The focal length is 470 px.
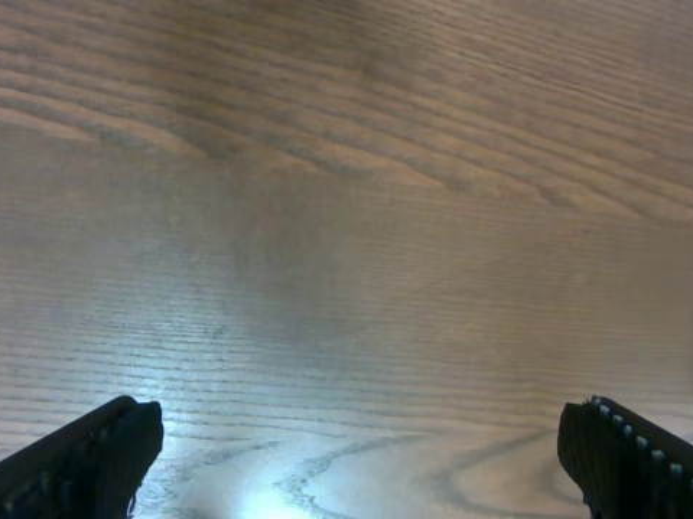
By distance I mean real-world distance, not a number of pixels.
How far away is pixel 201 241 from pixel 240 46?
121 mm

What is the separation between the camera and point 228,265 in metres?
0.30

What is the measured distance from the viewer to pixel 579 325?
14.61 inches

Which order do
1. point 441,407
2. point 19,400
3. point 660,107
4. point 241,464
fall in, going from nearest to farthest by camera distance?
point 19,400 → point 241,464 → point 441,407 → point 660,107

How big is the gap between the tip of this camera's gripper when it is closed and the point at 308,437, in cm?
24.6

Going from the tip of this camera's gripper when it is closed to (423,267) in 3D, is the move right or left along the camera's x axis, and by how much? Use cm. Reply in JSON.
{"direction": "right", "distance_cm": 5.2}

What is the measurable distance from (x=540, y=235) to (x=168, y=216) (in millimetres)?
265

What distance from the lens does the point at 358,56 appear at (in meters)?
0.31

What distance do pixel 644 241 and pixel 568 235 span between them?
3.10 inches

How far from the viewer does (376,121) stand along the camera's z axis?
31.2 centimetres

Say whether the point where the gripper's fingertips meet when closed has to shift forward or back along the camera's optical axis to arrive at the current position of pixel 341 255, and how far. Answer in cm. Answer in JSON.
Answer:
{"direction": "forward", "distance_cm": 22.0}

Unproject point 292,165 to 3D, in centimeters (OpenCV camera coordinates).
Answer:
(-3.4, -6.0, 30.1)

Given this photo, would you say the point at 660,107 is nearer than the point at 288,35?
No

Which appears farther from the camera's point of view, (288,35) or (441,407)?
(441,407)

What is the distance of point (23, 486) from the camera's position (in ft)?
0.21

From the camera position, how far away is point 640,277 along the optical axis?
38.3 centimetres

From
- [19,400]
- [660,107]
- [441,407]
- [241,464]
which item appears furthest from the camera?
[660,107]

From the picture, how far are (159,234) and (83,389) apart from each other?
0.339 ft

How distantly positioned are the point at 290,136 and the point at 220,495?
23.9cm

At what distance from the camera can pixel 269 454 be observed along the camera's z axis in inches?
12.46

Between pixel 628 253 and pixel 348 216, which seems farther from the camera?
pixel 628 253

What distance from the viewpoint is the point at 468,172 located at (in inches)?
13.11

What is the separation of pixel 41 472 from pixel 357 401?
0.28 m

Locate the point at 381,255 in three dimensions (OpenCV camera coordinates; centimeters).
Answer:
(2.5, -0.2, 32.3)

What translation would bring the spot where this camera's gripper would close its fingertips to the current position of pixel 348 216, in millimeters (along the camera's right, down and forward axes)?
(-1, -62, 219)

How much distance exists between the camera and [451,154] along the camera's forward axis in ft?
1.08

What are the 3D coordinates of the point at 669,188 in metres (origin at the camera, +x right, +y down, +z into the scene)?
(0.272, -0.060, 0.382)
